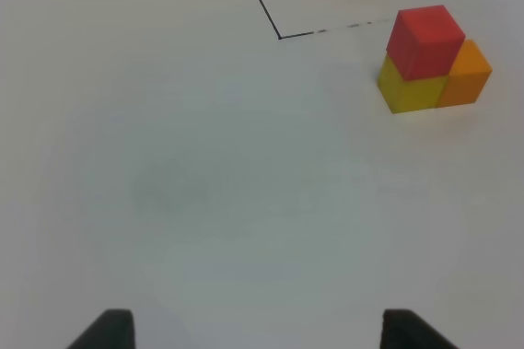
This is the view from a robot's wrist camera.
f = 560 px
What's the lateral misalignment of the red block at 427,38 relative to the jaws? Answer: 0.133 meters right.
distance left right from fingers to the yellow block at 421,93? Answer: 0.141 meters right.
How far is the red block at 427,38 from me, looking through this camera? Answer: About 0.421 meters.
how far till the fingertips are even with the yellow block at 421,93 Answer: About 0.352 meters.
